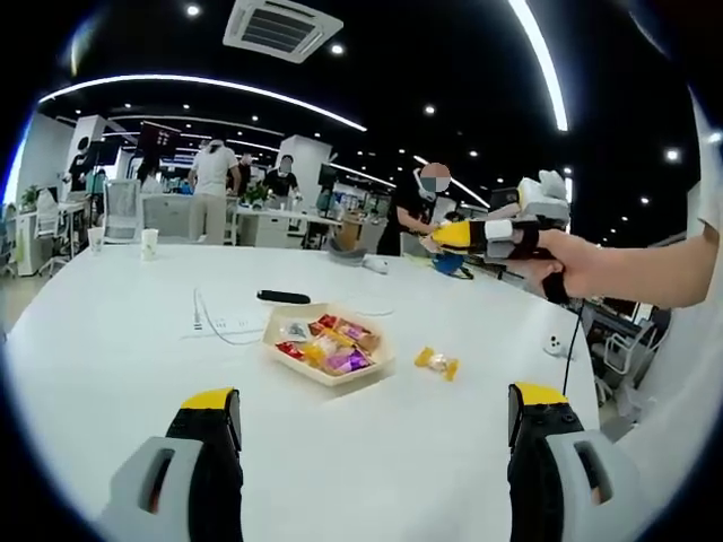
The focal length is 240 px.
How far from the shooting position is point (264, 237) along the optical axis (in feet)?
8.389

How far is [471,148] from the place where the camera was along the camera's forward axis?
3973mm

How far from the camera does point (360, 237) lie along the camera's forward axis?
4.848 metres

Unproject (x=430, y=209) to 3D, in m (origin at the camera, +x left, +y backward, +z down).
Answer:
(-0.428, -1.581, -0.480)

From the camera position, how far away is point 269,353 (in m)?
0.318

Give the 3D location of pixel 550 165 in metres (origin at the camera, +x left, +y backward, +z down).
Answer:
(-3.472, -3.209, -2.164)

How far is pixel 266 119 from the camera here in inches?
162.71

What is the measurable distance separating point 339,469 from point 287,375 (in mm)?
150

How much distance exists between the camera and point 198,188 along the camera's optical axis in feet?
5.502

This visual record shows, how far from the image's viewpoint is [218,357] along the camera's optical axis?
10.64 inches

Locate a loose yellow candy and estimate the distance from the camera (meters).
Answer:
(441, 366), 0.377 meters

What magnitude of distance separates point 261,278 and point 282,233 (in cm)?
228.7

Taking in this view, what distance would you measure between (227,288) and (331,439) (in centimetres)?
42.1

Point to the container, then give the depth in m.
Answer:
(329, 349), 0.330 m

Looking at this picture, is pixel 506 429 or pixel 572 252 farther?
pixel 506 429

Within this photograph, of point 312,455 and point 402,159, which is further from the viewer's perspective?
point 402,159

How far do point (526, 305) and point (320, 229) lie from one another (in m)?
3.567

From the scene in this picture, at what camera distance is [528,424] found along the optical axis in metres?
0.062

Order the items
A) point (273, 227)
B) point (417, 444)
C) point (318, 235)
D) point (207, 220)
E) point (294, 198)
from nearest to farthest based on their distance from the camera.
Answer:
point (417, 444)
point (207, 220)
point (273, 227)
point (294, 198)
point (318, 235)
